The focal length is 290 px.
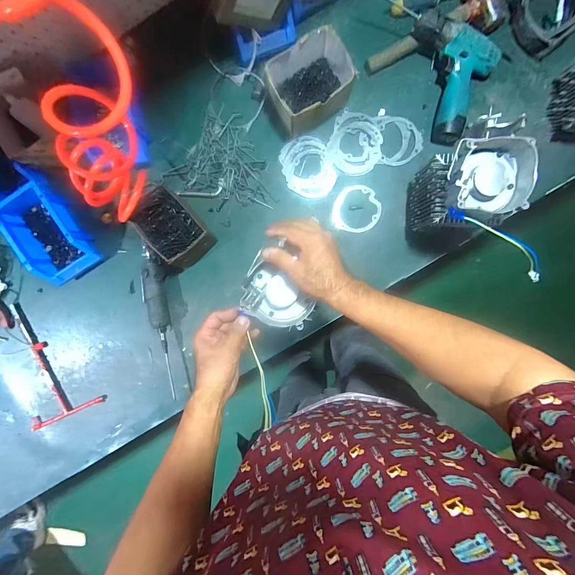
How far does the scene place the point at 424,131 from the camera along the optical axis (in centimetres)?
62.6

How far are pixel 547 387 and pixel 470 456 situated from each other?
94mm

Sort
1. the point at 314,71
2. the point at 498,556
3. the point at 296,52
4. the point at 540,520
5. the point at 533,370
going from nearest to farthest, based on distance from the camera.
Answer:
1. the point at 498,556
2. the point at 540,520
3. the point at 533,370
4. the point at 296,52
5. the point at 314,71

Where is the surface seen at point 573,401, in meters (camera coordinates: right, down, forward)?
(0.227, 0.090, 0.230)

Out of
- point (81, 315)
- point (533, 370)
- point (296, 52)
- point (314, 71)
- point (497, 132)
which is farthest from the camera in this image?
point (81, 315)

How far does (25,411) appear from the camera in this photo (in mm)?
687

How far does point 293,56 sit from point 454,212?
41.4 cm

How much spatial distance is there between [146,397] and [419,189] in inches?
29.15

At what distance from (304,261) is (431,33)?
0.525 meters

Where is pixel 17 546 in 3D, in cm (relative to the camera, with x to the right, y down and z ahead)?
(-120.0, 115.6, 131.2)

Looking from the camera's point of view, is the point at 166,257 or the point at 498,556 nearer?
the point at 498,556

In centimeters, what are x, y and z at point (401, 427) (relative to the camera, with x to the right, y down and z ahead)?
(11.8, 14.5, 30.0)

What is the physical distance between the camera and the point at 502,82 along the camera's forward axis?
610 mm

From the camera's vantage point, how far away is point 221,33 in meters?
0.597

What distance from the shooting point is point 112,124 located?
36.3cm

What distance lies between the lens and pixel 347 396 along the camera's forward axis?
495 millimetres

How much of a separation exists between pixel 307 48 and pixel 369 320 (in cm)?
52.8

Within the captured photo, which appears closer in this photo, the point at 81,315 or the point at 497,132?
the point at 497,132

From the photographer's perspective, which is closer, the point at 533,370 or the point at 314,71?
the point at 533,370

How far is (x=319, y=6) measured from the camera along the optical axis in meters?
0.603

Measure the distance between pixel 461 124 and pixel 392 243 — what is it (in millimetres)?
259

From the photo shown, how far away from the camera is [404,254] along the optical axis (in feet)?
2.099

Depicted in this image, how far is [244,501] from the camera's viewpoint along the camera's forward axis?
30.2 centimetres
